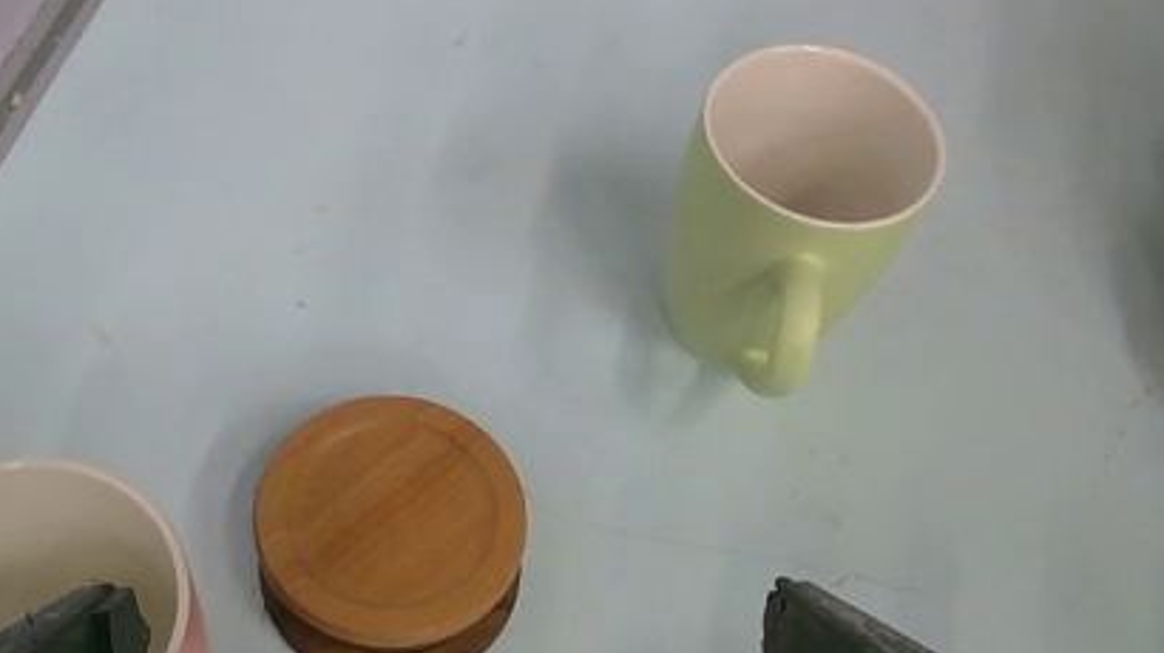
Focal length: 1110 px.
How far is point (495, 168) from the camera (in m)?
0.482
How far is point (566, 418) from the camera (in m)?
0.425
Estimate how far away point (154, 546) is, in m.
0.286
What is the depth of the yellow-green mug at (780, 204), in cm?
38.8
